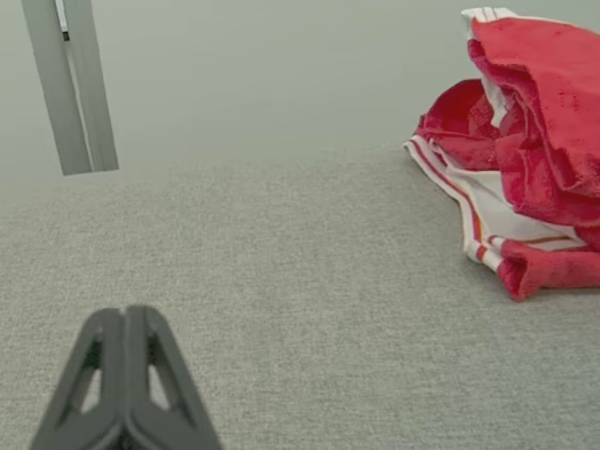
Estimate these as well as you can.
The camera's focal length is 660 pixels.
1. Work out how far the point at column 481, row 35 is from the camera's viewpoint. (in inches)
15.6
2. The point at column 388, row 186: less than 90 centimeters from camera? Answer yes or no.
Yes
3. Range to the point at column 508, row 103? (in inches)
14.6
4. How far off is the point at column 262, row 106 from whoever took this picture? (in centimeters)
81.3
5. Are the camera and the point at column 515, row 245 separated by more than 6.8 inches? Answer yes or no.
Yes
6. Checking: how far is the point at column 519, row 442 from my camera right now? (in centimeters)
25.5
